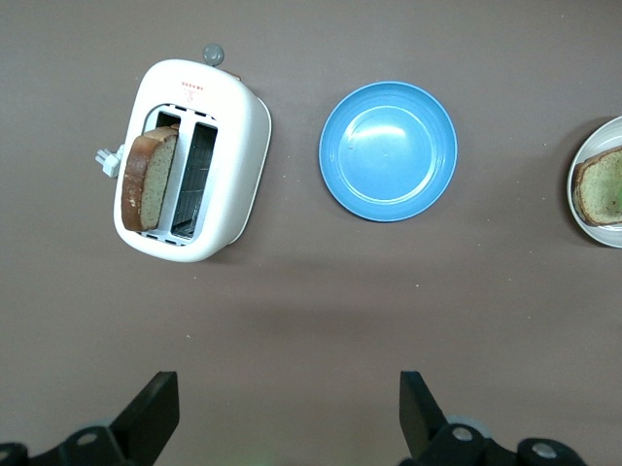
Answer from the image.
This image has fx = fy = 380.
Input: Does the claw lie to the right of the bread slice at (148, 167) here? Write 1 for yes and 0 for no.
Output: 1
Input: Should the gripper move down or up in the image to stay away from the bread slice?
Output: down
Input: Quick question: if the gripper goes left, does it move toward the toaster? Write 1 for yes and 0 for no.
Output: 1
